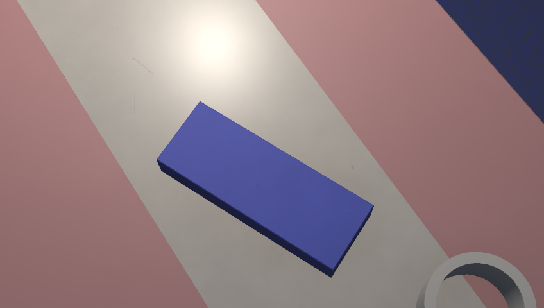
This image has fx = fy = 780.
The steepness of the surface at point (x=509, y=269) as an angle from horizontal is 0 degrees.
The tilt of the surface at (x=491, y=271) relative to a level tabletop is 90 degrees.
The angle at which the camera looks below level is 69 degrees.
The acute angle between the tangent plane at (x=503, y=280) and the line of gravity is 0 degrees.
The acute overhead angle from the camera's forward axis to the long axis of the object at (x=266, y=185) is 54 degrees.
